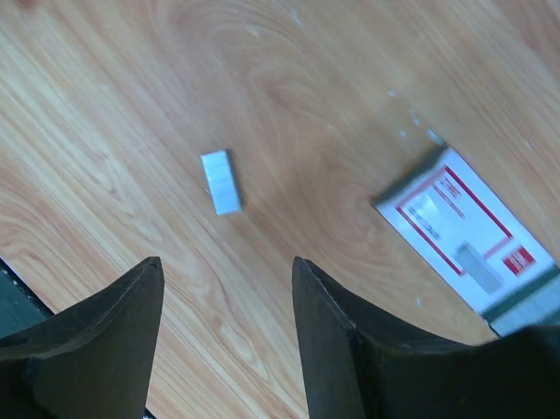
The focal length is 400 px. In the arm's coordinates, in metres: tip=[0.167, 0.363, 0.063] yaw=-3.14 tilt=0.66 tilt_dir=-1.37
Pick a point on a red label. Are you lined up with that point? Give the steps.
Red label: at (517, 262)
Spot straight below the gripper: (231, 232)
Error right in the image ≈ 0.125 m
Error up in the image ≈ -0.006 m
Image right, in the arm's axes = (cos(yaw), sin(yaw)) = (cos(-3.14), sin(-3.14)) = (-1.000, -0.002)
Image up, in the arm's axes = (-sin(yaw), cos(yaw)) = (0.002, -1.000)
Move = error right × image right + error up × image up = 0.125 × (-1.000, -0.002) + (-0.006) × (0.002, -1.000) = (-0.125, 0.006) m
Target = tip + move = (0.167, 0.363) + (-0.125, 0.006) = (0.042, 0.369) m
Distance to move = √((-0.125)² + 0.006²) = 0.125 m
Lined up (within 0.02 m)? 0.125 ≥ 0.02, so no
